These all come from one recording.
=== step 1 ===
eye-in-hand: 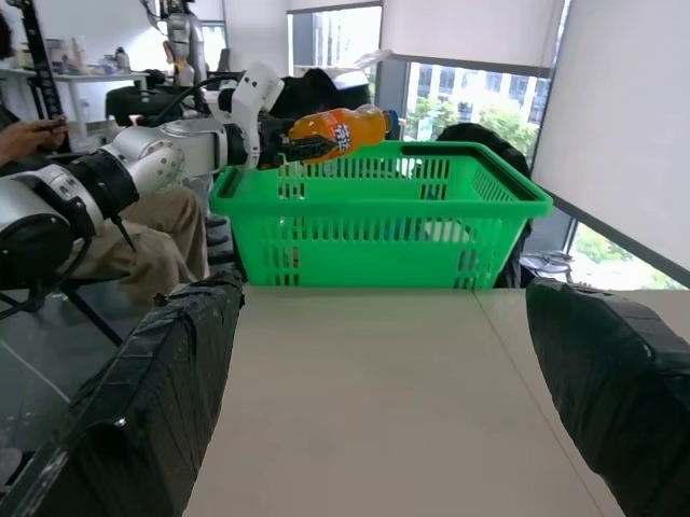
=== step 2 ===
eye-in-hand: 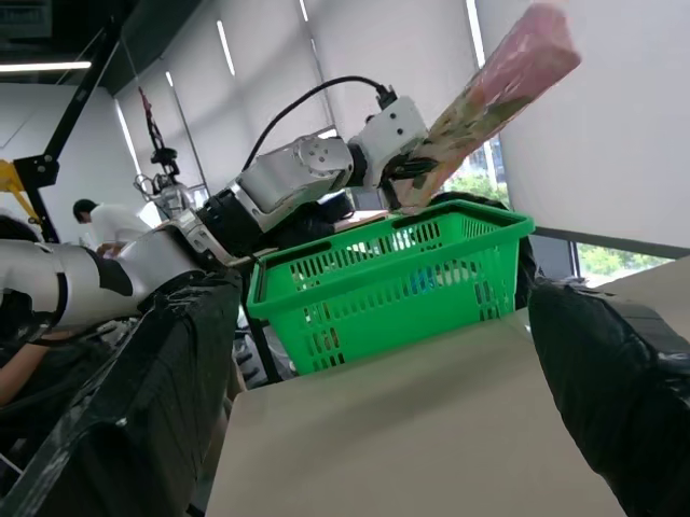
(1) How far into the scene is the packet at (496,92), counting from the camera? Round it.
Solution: 14 inches from the camera.
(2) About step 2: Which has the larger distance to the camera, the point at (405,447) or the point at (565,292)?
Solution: The more distant is the point at (405,447).
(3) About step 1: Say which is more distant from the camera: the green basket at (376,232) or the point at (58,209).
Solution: Probably the green basket at (376,232).
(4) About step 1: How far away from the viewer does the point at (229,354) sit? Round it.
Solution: 4 inches.
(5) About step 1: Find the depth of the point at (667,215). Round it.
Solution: I'd estimate 31 inches.
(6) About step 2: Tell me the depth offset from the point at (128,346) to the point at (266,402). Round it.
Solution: by 18 inches
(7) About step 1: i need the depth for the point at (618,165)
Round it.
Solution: 34 inches or so.
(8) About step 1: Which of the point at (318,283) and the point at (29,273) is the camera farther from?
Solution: That's the point at (318,283).
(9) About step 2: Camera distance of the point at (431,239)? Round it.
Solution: The camera is 33 inches from the point at (431,239).
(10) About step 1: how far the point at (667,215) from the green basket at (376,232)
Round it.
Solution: Somewhere around 24 inches.
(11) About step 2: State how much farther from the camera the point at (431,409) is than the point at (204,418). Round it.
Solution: I'd say 14 inches.
